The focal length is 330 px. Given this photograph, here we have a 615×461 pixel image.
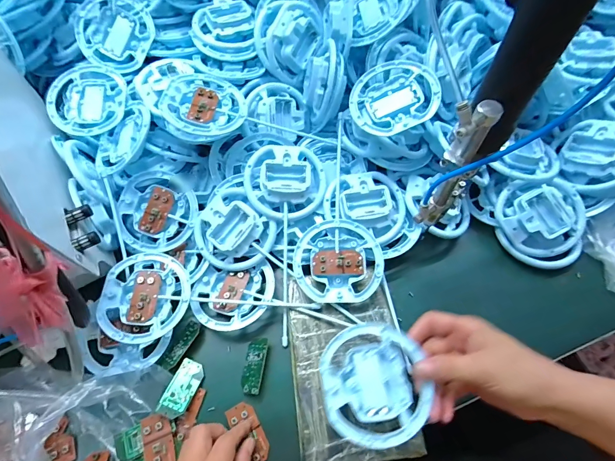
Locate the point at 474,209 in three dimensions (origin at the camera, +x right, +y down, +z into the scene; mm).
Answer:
(236, -29, 476)

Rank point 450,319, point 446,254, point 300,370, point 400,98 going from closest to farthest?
point 450,319 → point 300,370 → point 400,98 → point 446,254

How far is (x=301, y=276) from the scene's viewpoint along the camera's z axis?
398 mm

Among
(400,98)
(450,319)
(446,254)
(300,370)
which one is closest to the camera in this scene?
(450,319)

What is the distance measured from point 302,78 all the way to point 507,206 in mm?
339

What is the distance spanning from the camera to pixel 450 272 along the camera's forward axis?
1.562ft

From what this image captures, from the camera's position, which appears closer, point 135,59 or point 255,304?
point 255,304

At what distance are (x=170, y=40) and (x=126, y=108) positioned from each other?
0.468 feet

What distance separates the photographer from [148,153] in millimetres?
452

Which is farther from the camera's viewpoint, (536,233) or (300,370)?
(536,233)

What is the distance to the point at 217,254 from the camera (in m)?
0.44

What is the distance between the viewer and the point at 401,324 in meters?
0.41

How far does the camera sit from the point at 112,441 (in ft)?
1.16

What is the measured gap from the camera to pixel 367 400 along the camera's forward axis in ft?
1.05

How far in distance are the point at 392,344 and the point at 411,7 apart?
0.40m

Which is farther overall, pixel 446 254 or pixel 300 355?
pixel 446 254

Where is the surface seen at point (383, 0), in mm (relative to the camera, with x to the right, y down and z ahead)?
(101, -304, 445)

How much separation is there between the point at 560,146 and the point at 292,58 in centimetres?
40.1

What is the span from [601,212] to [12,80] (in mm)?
792

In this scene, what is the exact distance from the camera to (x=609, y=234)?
44.2cm

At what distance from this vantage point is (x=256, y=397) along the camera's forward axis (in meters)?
0.38

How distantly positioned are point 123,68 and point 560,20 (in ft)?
1.68

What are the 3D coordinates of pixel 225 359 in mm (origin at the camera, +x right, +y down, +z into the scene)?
(-99, 154, 398)
